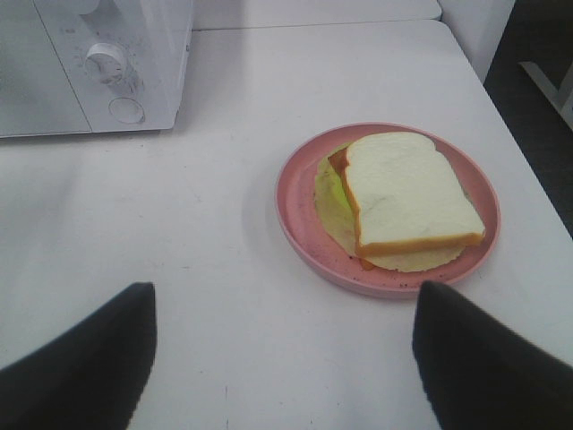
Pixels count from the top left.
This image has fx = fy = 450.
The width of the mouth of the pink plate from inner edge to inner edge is 0.20 m.
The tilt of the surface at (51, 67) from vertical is 1°.
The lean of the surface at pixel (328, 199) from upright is 55°.
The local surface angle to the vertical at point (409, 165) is 90°.
